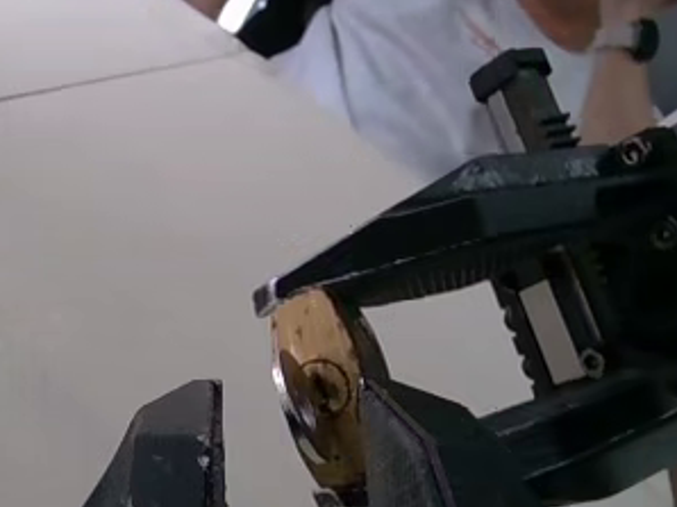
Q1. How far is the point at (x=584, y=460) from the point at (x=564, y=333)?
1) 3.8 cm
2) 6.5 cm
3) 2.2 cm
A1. 1) 3.8 cm

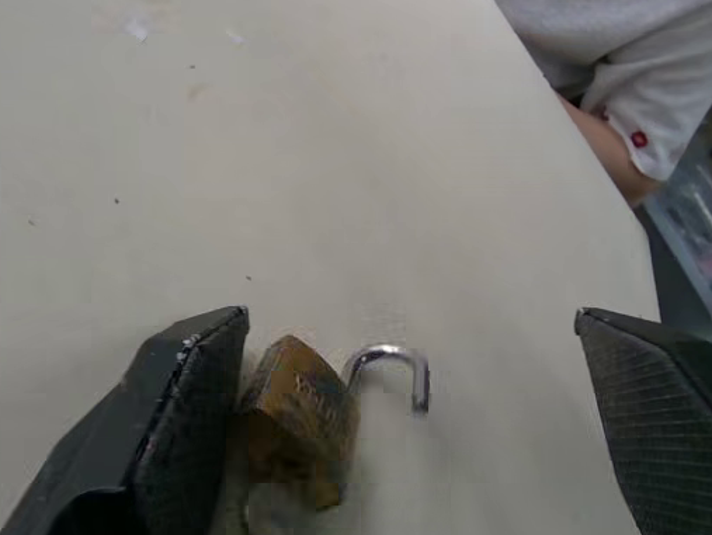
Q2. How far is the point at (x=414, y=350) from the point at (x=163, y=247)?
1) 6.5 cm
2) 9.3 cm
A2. 1) 6.5 cm

